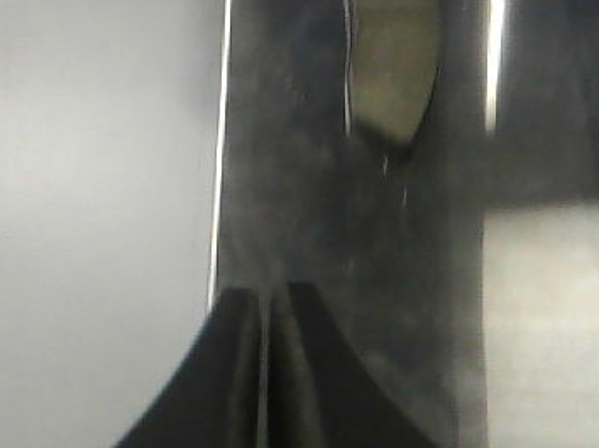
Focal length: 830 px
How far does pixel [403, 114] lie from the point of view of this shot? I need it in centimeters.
29.9 cm
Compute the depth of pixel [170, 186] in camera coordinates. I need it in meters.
1.135 m
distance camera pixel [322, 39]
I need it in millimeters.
309 mm
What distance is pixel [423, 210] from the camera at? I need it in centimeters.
29.3 cm
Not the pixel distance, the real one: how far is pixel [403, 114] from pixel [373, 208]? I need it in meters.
0.036 m
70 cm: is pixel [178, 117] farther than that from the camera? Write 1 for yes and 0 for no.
1
